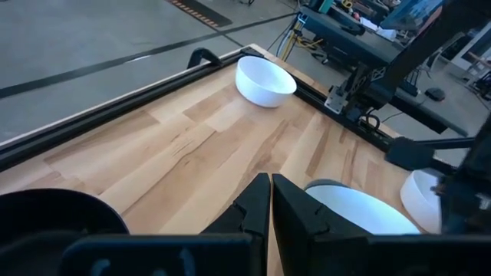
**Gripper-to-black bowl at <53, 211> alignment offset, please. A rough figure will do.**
Left by 21 cm, down by 10 cm.

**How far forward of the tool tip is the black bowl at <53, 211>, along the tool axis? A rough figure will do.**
11 cm.

